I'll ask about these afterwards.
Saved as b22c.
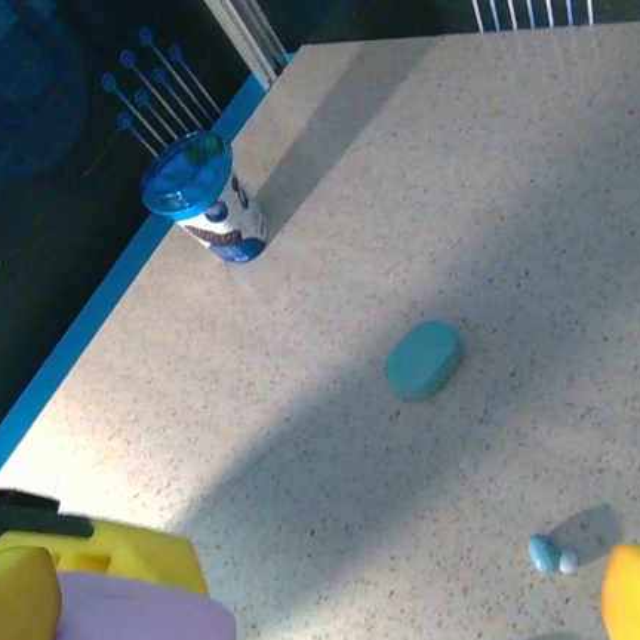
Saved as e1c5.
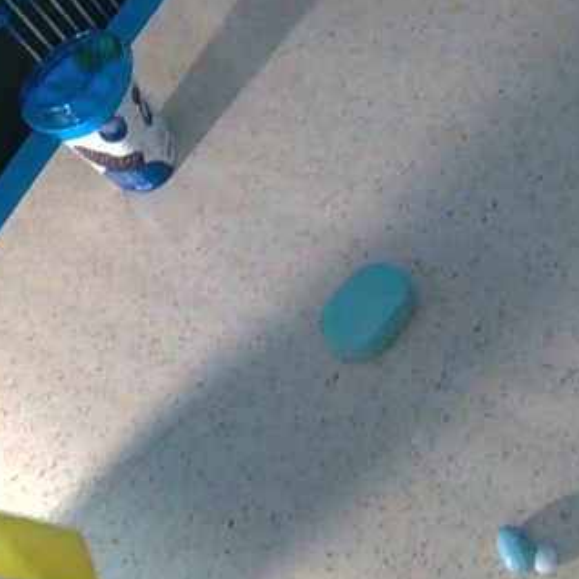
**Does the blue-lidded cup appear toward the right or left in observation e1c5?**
Left

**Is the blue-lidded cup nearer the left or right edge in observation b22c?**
Left

